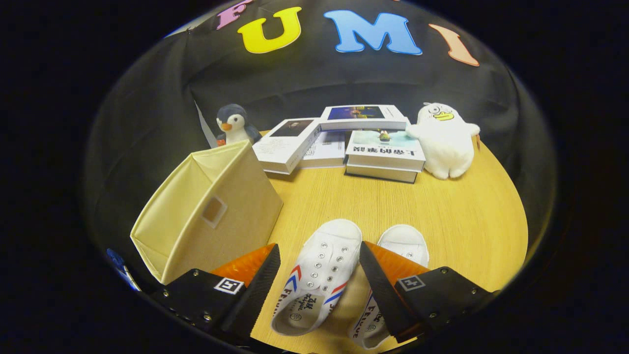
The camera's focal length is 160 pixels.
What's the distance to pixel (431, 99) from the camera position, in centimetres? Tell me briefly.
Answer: Looking through the camera, pixel (431, 99) is about 48.5 centimetres away.
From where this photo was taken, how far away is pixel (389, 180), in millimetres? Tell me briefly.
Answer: The depth of pixel (389, 180) is 336 millimetres.
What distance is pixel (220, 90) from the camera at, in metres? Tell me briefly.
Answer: Relative to the camera, pixel (220, 90) sits at a depth of 0.636 metres.
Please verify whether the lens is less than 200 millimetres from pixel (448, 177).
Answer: No.
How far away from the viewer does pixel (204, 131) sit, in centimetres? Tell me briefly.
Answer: The camera sees pixel (204, 131) at a depth of 84.5 centimetres.
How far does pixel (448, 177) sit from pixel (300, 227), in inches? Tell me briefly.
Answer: The distance from pixel (300, 227) to pixel (448, 177) is 14.5 inches.
